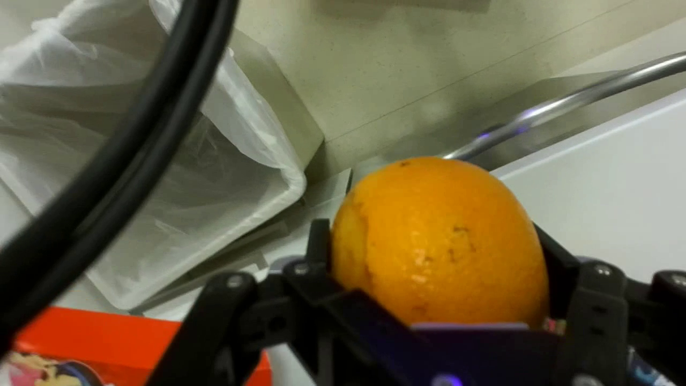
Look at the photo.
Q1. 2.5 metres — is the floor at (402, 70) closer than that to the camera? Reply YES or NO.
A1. YES.

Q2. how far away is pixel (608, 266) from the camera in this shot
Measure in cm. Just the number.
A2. 12.0

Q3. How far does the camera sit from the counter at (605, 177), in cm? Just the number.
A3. 42.3

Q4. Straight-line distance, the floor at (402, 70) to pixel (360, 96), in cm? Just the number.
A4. 15.1

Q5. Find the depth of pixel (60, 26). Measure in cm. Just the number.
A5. 57.5

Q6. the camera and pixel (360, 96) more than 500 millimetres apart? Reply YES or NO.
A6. YES.

